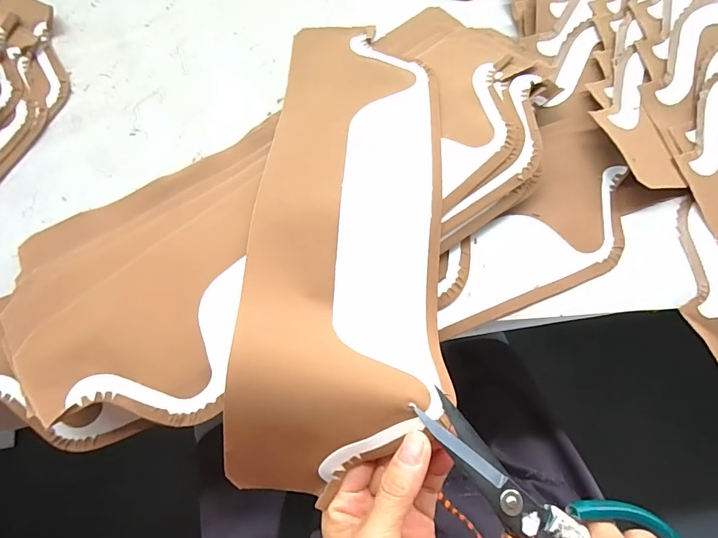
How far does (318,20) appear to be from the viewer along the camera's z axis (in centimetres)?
38.4

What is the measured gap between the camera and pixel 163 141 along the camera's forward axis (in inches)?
13.64

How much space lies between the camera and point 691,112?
1.102 feet

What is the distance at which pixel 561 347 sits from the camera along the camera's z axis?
4.820 feet

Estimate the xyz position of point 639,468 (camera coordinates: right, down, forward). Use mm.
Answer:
(881, 628, 1288)

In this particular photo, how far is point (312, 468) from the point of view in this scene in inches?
9.10

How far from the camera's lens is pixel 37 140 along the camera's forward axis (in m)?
0.344

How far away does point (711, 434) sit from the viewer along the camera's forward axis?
1.167 m

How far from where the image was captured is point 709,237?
30.5cm

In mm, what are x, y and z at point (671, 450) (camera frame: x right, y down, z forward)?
(944, 548, 1234)

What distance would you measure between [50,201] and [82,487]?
3.338 feet

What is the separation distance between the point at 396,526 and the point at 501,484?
0.059 metres

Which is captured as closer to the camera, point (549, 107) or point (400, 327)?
point (400, 327)

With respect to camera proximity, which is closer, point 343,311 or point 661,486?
point 343,311

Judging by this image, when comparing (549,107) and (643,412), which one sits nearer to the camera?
(549,107)

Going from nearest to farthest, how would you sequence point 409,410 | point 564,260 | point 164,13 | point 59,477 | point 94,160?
point 409,410
point 564,260
point 94,160
point 164,13
point 59,477

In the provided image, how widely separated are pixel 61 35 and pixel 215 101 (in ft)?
0.560

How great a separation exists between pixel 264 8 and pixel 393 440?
0.393 meters

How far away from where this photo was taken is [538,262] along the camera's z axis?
11.60 inches

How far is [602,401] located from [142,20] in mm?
1583

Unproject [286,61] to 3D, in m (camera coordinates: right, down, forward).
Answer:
(-0.066, -0.190, 0.374)

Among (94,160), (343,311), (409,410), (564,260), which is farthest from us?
(94,160)

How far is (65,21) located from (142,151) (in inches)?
6.82
